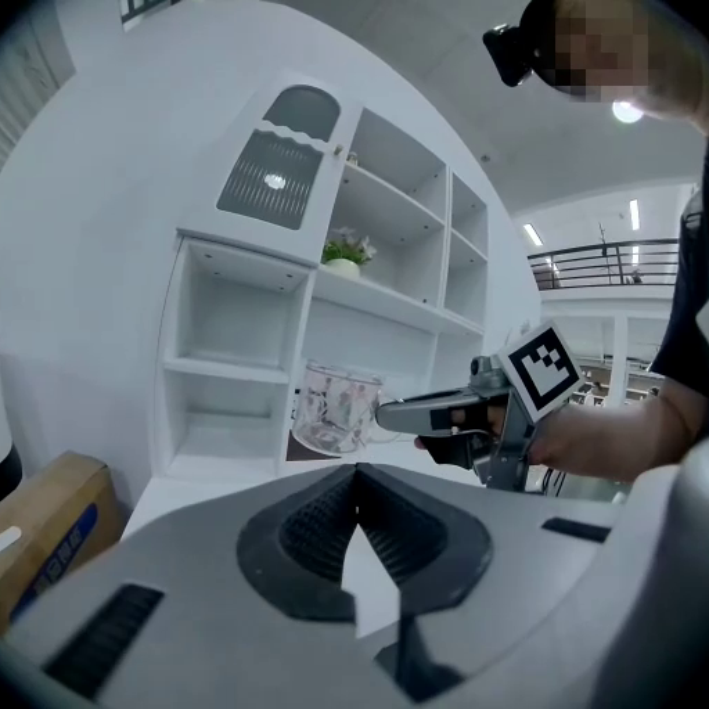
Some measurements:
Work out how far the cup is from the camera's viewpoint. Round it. ~19cm
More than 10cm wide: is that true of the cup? no
